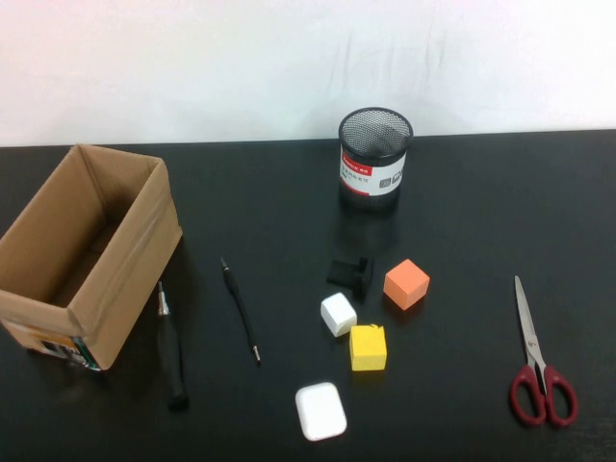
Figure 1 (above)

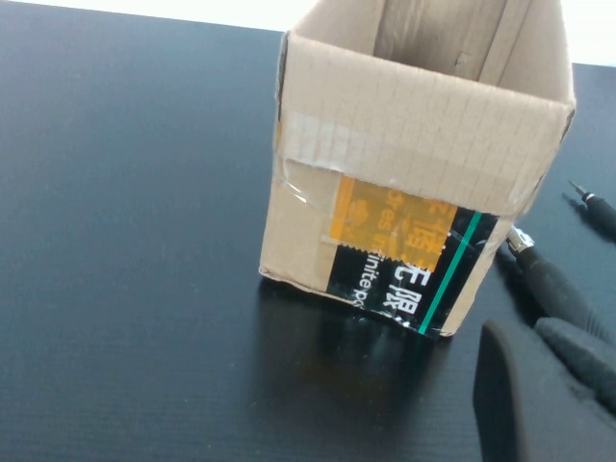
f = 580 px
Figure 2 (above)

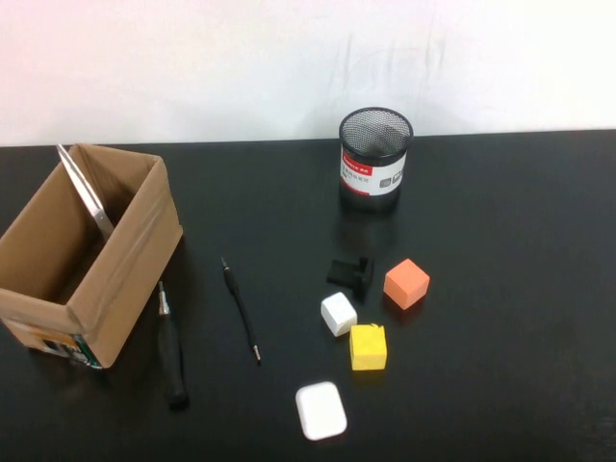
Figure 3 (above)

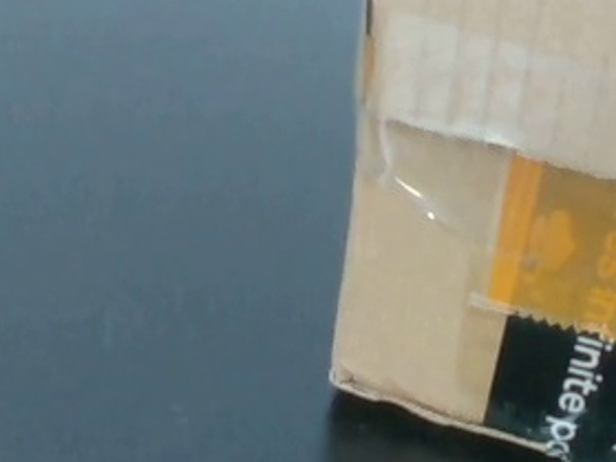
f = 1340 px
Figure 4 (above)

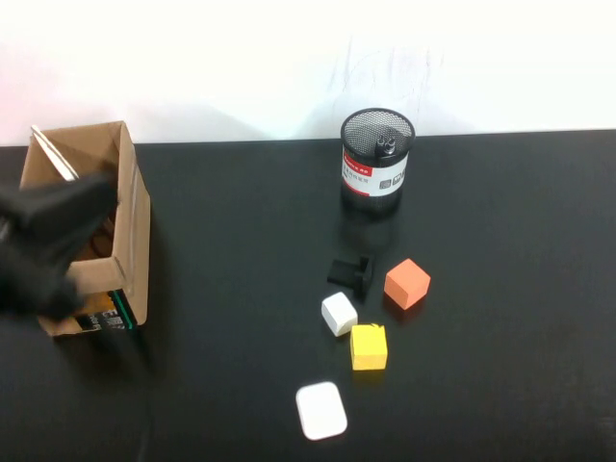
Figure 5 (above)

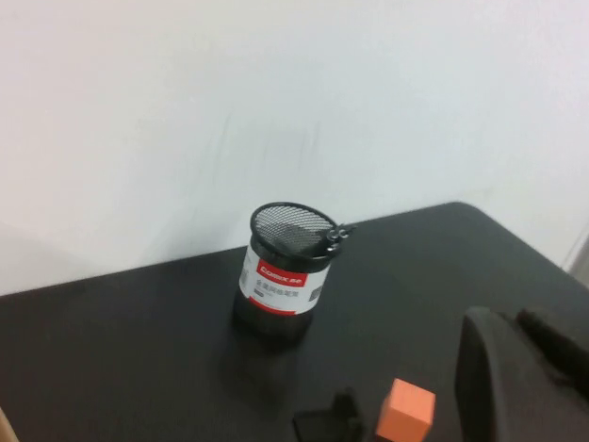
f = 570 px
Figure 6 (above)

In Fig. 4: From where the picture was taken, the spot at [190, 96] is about 39.3 centimeters away.
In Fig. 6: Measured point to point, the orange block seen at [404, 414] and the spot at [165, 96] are 32.8 centimeters apart.
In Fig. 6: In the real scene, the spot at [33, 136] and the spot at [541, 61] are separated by 64.4 centimeters, point to point.
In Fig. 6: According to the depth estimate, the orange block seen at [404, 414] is 45.9 centimeters from the camera.
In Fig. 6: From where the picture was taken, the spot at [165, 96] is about 48.5 centimeters away.
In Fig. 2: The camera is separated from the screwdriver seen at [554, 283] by 30.5 centimeters.
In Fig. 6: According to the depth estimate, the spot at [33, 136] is 44.0 centimeters from the camera.
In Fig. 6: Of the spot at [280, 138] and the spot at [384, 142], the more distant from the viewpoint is the spot at [384, 142].
